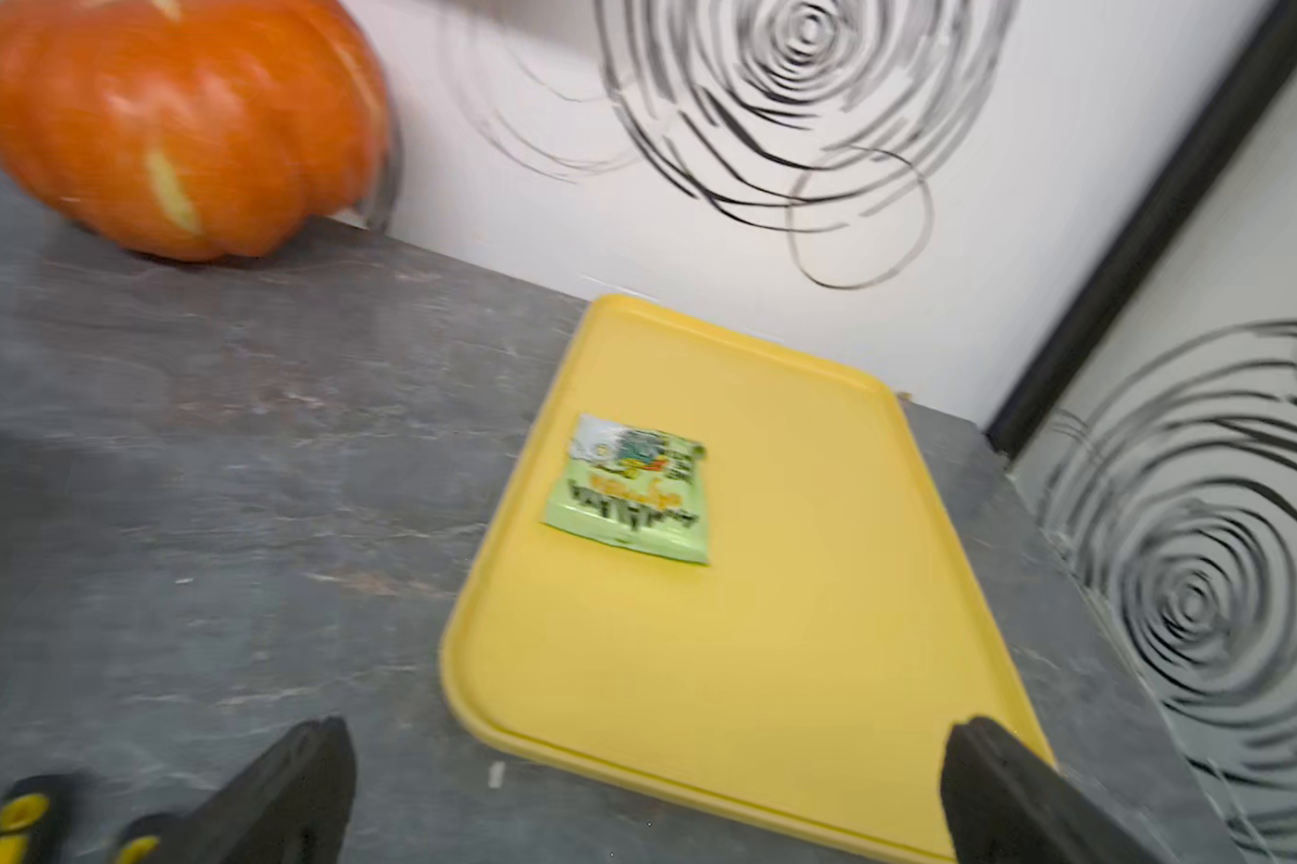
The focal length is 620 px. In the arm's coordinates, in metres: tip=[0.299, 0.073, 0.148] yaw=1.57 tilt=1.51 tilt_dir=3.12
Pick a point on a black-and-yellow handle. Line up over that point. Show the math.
Black-and-yellow handle: pixel (26, 827)
Going straight down, the gripper lands: below the picture
Error right in the picture ≈ -0.143 m
Error up in the picture ≈ 0.030 m
Picture right, in the arm's axes = (cos(yaw), sin(yaw)) = (cos(1.57), sin(1.57)) = (0.001, 1.000)
Picture up, in the arm's axes = (-sin(yaw), cos(yaw)) = (-1.000, 0.001)
Move = error right × picture right + error up × picture up = -0.143 × (0.001, 1.000) + 0.030 × (-1.000, 0.001) = (-0.030, -0.143) m
New position = tip + move = (0.299, 0.073) + (-0.030, -0.143) = (0.269, -0.070) m
Distance to move = √((-0.030)² + (-0.143)²) = 0.146 m
Lined up already (within 0.02 m)? 0.146 ≥ 0.02, so no
